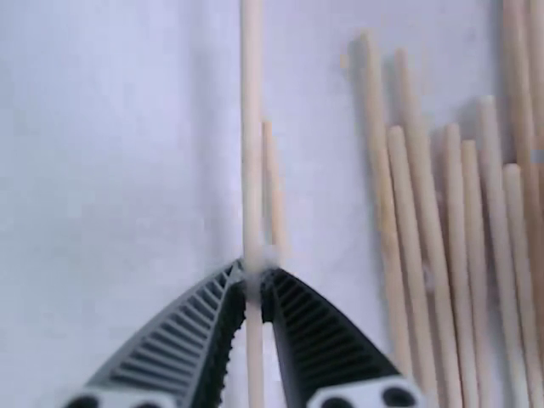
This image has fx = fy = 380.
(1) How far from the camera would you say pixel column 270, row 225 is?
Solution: Roughly 13.7 cm.
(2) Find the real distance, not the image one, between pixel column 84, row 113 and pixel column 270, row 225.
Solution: Roughly 7.3 cm.
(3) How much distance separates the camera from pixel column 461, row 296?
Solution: Roughly 14.0 cm.
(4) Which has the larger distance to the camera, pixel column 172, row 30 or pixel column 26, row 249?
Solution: Pixel column 26, row 249.
